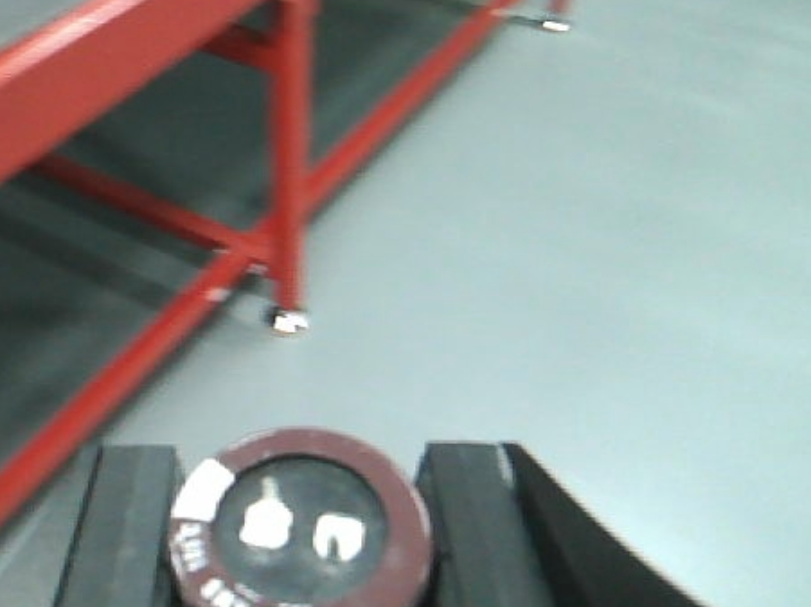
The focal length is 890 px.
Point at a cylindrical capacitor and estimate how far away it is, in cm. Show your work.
Pixel: (301, 534)
Opposite edges: (177, 577), (428, 577)
Span in the image = 428 - 177 = 251 px
Actual span: about 3.0 cm
Distance = focal length * actual span / span in the image = 890 * 3.0 / 251 = 10.6 cm
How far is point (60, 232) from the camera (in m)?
1.78
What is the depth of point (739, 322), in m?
1.62
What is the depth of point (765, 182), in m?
1.91
